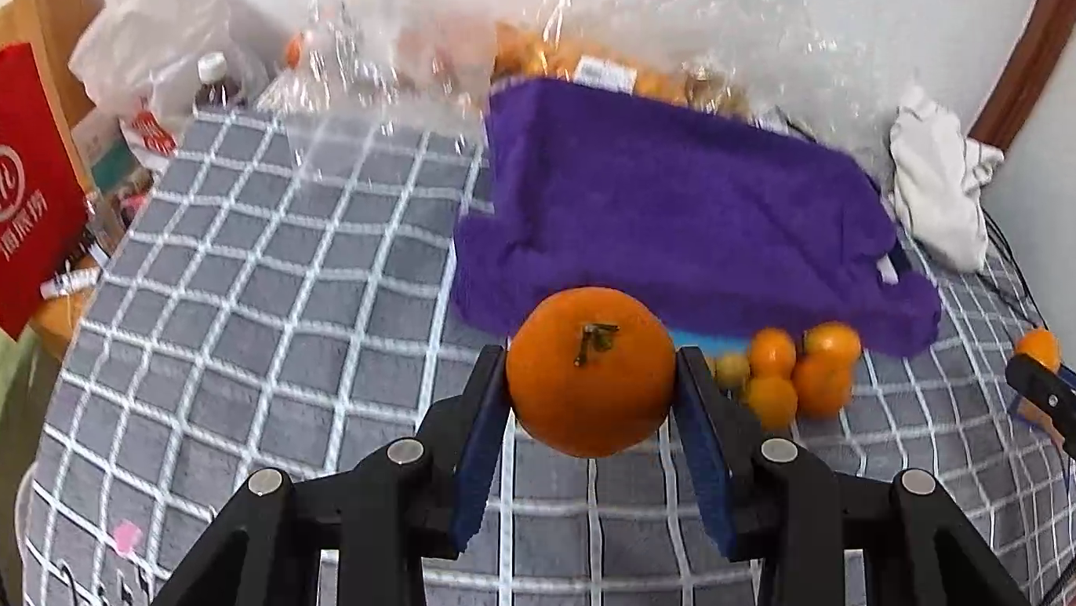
the purple towel located at 736,228 is the destination; in depth from the camera, the large orange located at 591,363 goes farther
For the purple towel located at 736,228 to be centred across the width of the image, it must move to the left.
Looking at the image, the large orange located at 591,363 is positioned relative to the purple towel located at 736,228 in this vertical direction: down.
